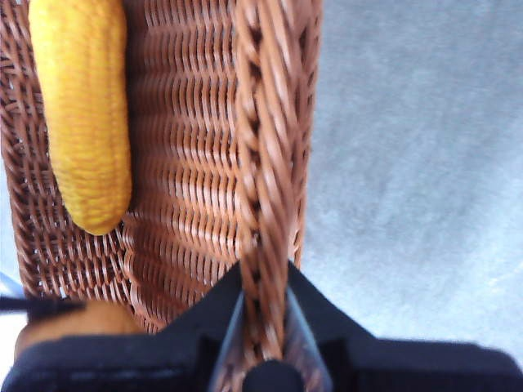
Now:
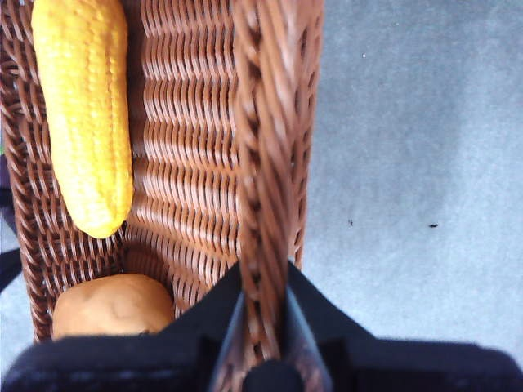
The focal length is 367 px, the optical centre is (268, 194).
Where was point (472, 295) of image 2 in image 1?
out of view
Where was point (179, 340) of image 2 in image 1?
on the gripper
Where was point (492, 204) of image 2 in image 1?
out of view
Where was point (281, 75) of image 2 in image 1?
moved
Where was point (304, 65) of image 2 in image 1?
moved
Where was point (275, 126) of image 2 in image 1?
moved
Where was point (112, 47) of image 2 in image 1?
moved
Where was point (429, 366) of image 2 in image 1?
on the gripper
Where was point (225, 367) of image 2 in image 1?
on the gripper
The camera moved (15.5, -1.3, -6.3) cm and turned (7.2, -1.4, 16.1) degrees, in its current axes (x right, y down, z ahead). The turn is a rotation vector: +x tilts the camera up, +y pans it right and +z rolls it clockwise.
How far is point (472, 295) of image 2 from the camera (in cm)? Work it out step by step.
Match in image 1: out of view, so can't triangulate
Depth by eye ~ 24.0 cm
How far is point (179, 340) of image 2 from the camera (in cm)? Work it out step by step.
Match in image 1: it moves with the camera, so can't triangulate
Depth by eye ~ 5.8 cm
